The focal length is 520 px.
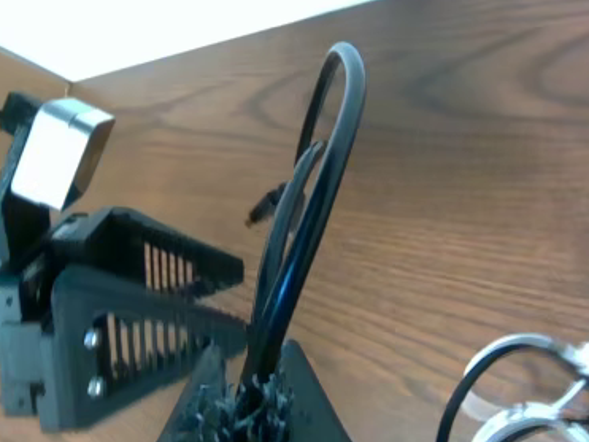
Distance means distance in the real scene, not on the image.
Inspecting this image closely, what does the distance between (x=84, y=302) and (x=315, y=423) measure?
0.142 m

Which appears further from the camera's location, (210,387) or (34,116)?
(34,116)

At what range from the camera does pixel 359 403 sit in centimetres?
41.0

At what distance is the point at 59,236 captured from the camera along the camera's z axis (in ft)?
0.774

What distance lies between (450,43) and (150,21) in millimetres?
404

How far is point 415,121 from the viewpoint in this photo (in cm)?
44.7

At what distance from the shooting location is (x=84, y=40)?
758 mm

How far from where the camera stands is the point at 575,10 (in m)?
0.391

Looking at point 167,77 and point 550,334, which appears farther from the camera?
point 167,77

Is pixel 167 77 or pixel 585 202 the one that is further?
pixel 167 77

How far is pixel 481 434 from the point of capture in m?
0.353

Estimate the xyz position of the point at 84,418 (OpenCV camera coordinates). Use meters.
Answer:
(-0.082, 0.077, 0.193)

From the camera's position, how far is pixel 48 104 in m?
0.200

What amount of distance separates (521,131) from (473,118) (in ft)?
0.126

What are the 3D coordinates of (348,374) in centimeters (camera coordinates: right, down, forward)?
(4.2, 12.3, 42.3)

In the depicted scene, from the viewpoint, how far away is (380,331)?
1.363 feet

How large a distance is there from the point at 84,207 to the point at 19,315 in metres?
0.623

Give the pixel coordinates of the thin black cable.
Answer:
(350,83)
